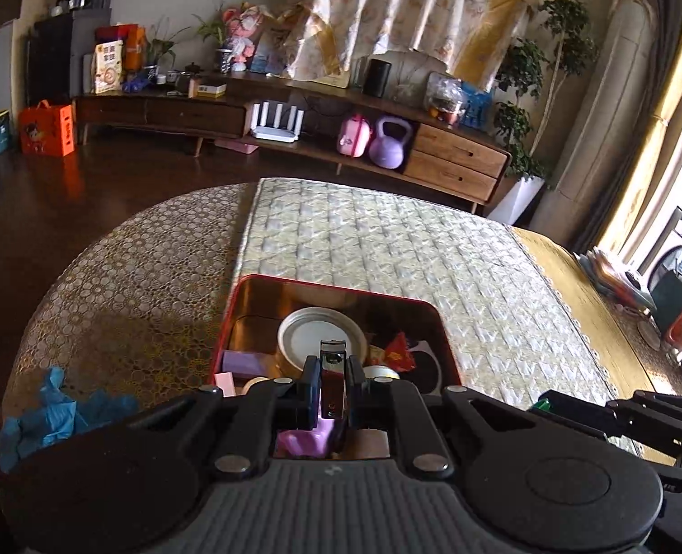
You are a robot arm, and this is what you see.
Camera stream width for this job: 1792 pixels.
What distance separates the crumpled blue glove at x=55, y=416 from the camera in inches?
About 6.2 inches.

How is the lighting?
Bright daylight comes in from the right, while the floor and the left side are darker.

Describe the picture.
A black gripper is over an open red-rimmed box of small items on a covered table, with a wooden cabinet, plants and curtains behind.

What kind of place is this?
It looks like a living room in a home, with a cloth-covered table in front of a low wooden cabinet.

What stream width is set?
1792 pixels

